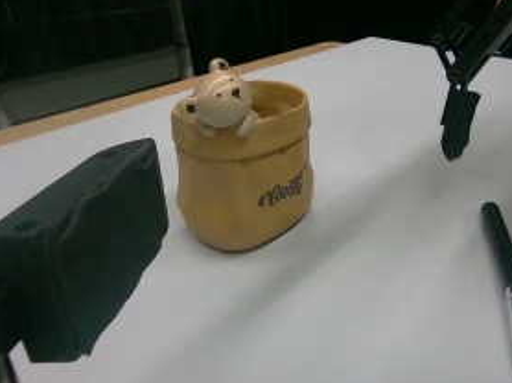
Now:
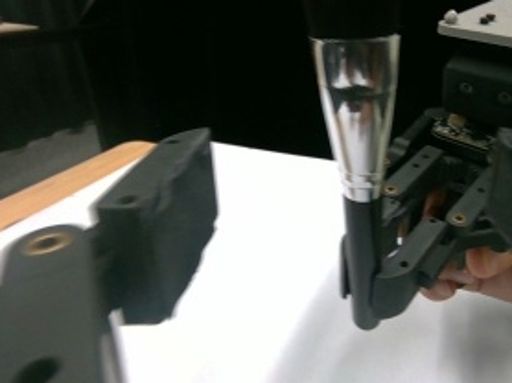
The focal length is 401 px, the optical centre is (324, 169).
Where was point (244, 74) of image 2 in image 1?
[422, 6]
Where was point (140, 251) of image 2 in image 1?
on the gripper
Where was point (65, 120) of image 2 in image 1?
[254, 58]
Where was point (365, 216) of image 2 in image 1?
moved
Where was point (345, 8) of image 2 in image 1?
moved
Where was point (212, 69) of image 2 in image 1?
[393, 1]
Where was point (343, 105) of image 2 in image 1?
moved
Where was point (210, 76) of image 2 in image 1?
[390, 8]
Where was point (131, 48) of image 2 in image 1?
out of view
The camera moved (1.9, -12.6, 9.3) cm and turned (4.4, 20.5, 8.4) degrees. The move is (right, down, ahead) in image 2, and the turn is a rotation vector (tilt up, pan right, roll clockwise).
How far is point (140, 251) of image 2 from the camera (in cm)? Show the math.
In image 1: it moves with the camera, so can't triangulate
Depth ≈ 7.1 cm
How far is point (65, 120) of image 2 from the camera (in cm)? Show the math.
In image 1: (254, 58)
Lens distortion: small
Without the rotation = (254, 58) rotated by (-4.4, -20.5, -8.4) degrees = (76, 101)
Disparity in y = 101 − 120 = -19 px
Pixels from centre = 101 − 169 = -68 px
Depth = (focal length × move down − pixels from centre × move ahead) / disparity = (401 × (-12.6) − (-68) × 9.3) / (-19) = (-5052.6 − (-632.4)) / (-19) = -4420.2 / (-19) = 232.6 cm
